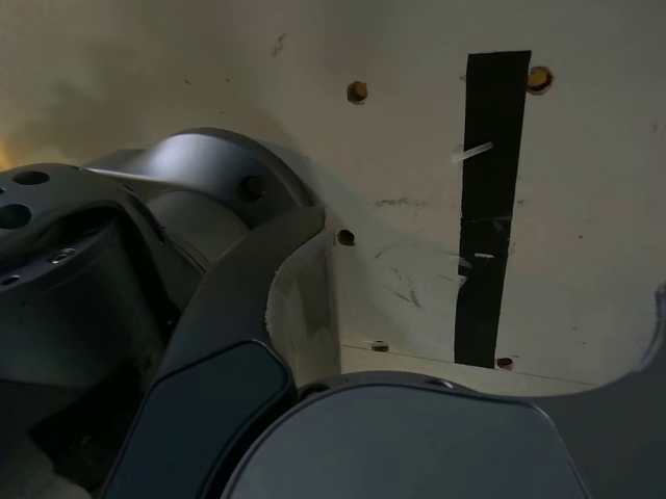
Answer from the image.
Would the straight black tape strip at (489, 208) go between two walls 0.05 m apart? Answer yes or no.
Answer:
Yes.
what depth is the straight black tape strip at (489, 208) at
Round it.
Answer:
Approx. 7 in.
